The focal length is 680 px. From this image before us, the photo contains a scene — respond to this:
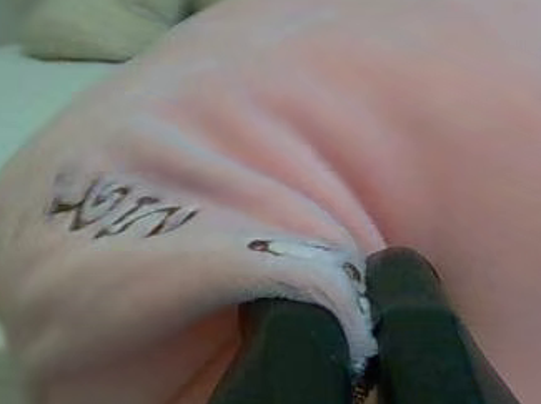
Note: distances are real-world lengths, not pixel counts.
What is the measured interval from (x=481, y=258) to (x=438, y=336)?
39mm

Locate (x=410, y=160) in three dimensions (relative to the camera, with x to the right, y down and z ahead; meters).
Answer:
(0.024, -0.007, 0.117)

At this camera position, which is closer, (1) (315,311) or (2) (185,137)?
(1) (315,311)

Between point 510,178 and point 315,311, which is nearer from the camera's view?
point 315,311

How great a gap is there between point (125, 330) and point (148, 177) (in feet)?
0.101

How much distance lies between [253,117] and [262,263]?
0.049 meters

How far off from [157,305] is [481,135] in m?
0.062

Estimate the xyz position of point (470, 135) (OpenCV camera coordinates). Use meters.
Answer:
(0.035, -0.011, 0.117)

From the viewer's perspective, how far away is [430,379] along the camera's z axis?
66mm

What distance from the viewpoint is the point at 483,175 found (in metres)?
0.114

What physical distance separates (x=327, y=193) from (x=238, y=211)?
0.016m

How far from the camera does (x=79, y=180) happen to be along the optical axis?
137mm

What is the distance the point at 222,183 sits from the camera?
0.358ft

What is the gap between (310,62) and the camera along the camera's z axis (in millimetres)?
134

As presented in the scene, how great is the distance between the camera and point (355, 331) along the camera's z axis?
74mm

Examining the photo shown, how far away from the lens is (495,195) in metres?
0.111

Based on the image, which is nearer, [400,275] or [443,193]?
[400,275]

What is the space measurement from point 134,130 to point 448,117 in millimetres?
61

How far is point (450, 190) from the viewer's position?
0.114m

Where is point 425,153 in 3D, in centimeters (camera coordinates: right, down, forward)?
(2.7, -0.8, 11.8)

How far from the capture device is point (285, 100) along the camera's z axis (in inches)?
4.99
